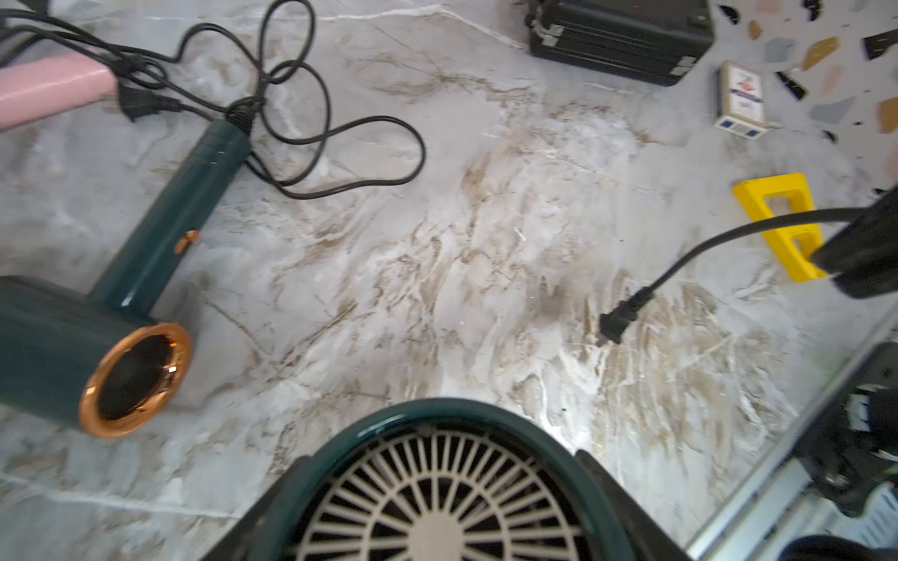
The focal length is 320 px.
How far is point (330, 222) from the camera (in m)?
0.301
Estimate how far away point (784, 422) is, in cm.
33.3
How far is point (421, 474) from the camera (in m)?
0.073
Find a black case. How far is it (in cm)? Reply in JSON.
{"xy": [643, 39], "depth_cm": 36.2}
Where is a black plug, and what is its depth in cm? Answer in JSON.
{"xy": [138, 102], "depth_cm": 28.7}
